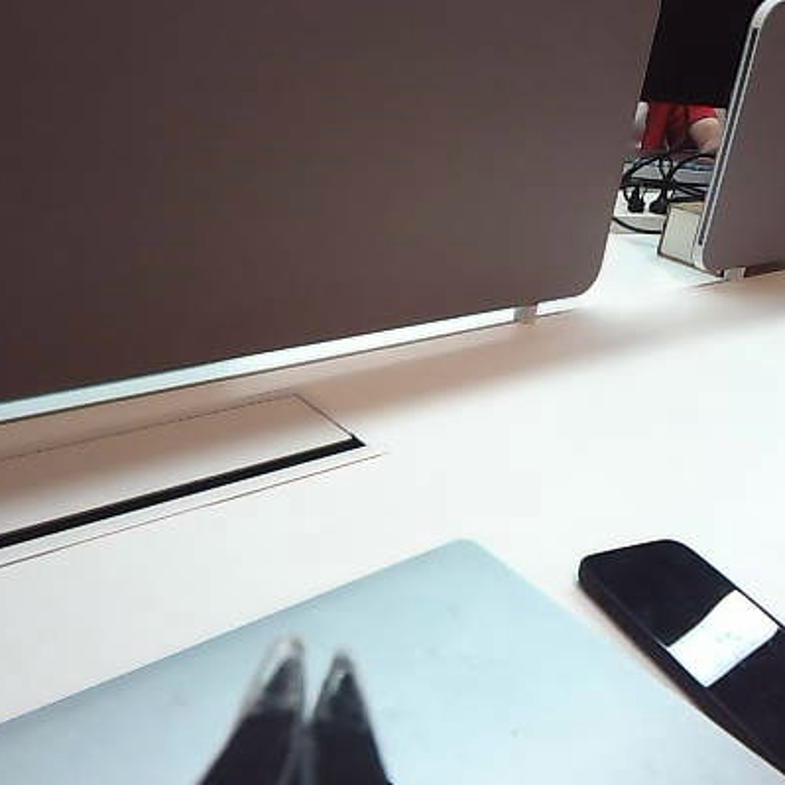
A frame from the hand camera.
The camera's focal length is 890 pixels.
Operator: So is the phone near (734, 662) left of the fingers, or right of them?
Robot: Easy: right.
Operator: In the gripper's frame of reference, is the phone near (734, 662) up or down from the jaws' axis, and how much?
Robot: It's 28.7 centimeters down.
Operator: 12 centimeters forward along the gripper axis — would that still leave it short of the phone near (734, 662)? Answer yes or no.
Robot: Yes.
